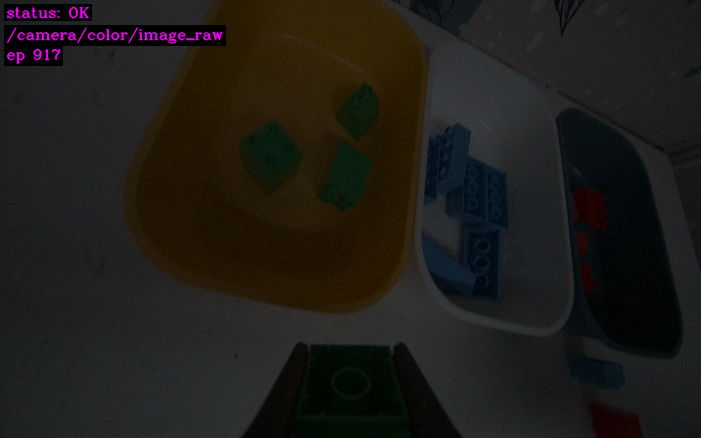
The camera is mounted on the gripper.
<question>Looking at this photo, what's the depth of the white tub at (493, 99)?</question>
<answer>That's 28.9 cm.</answer>
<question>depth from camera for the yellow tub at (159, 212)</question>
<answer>Depth: 14.0 cm.</answer>
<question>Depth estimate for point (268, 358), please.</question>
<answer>18.0 cm, roughly.</answer>
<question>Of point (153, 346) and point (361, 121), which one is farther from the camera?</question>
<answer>Farther: point (361, 121)</answer>
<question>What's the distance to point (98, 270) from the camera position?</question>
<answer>16.0 cm, roughly.</answer>
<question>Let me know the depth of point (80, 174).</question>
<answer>Maybe 16.9 cm.</answer>
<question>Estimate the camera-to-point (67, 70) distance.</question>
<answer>Somewhere near 18.0 cm.</answer>
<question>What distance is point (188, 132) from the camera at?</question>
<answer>Somewhere near 16.0 cm.</answer>
